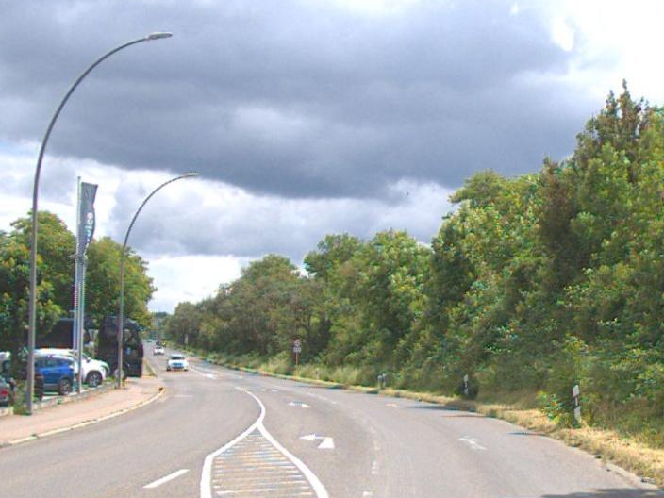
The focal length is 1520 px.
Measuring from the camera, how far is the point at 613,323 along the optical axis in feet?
130

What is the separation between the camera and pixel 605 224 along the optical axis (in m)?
44.2

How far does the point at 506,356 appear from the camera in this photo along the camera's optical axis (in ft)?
190

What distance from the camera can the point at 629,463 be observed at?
23258mm

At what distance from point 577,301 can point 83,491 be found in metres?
31.4

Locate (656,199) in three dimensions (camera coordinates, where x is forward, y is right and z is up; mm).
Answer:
(43980, 9474, 1414)

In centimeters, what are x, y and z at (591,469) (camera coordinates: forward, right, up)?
(2242, 386, -313)

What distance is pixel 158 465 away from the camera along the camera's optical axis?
2371 cm

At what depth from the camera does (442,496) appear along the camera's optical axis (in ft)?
58.7

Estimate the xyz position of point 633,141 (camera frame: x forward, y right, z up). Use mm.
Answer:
(52399, 10430, 3618)

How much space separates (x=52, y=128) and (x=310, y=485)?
2535cm

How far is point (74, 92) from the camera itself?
42.9m

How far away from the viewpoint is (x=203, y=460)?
24642mm

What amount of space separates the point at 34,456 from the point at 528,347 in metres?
28.8

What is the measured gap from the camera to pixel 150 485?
1970cm

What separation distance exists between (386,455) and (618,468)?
14.5 ft
